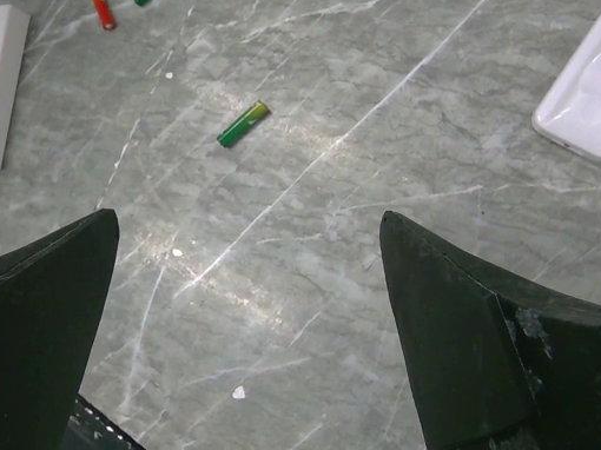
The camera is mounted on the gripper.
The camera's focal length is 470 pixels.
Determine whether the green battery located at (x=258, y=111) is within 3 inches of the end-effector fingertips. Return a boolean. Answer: false
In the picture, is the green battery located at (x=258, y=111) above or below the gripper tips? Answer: above
